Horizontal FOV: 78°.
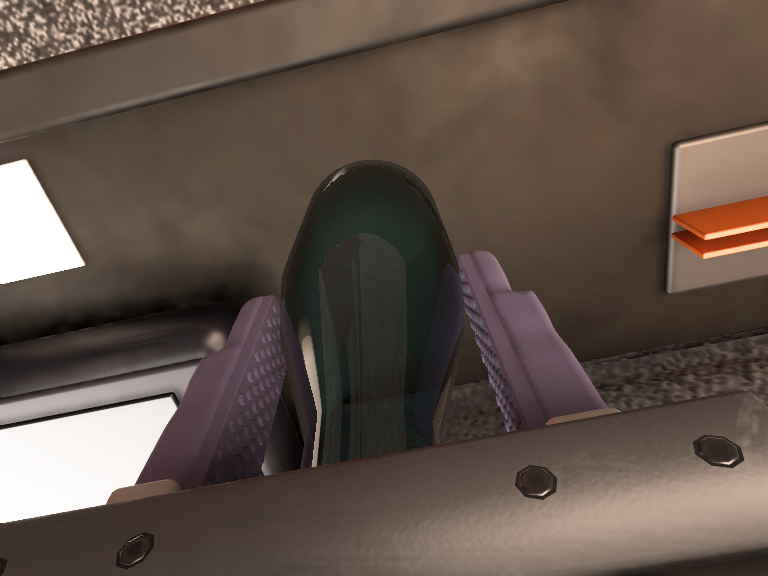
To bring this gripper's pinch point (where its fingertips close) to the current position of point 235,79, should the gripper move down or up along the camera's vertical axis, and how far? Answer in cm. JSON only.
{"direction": "up", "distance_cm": 8.6}

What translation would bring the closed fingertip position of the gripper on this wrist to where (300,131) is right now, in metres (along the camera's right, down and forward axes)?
(-0.033, -0.074, 0.060)

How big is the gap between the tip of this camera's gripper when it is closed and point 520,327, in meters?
0.059

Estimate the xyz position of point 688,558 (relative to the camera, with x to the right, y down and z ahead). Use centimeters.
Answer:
(3.0, 2.6, 4.7)

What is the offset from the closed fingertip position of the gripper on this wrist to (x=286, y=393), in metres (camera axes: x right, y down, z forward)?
(-0.053, 0.057, 0.127)

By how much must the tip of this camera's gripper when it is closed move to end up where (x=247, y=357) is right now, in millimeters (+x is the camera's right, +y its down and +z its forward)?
(-30, 13, -32)

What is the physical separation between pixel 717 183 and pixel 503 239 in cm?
9.9

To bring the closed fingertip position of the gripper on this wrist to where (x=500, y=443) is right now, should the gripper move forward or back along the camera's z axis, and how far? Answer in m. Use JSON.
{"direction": "back", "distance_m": 0.090}

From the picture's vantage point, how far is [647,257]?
0.244 meters

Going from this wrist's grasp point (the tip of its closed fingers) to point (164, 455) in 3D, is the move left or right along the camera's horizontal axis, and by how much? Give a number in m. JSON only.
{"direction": "left", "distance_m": 0.039}

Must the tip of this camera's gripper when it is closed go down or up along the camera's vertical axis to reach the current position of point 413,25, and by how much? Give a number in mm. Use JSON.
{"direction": "up", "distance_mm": 103}

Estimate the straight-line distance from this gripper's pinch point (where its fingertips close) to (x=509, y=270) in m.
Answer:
0.116

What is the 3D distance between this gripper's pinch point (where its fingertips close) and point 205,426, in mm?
68

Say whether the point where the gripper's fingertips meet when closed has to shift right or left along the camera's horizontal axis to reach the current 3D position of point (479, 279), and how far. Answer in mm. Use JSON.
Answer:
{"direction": "right", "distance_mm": 30}

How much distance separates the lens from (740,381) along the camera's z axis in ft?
0.751

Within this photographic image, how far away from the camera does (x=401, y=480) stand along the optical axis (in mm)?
61

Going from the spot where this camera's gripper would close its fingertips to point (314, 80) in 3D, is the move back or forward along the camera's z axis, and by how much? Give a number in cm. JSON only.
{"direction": "forward", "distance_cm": 5.0}

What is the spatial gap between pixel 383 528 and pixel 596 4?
0.214 metres

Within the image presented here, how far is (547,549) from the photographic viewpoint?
49mm

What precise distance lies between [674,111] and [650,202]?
41mm
